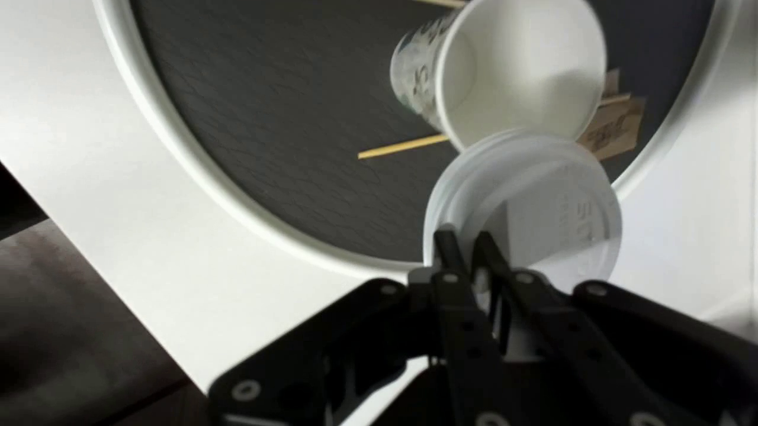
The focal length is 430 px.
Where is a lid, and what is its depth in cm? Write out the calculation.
Location: (522, 188)
Edge pixels: (433, 189), (621, 225)
Apparent size = √((621 - 433)² + (225 - 189)²) = 191 px
True size ≈ 7.4 cm
Depth = focal length · true size / apparent size = 430 · 7.4 / 191 = 16.7 cm
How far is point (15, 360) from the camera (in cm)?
115.5
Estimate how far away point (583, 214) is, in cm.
16.5
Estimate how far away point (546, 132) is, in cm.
15.9
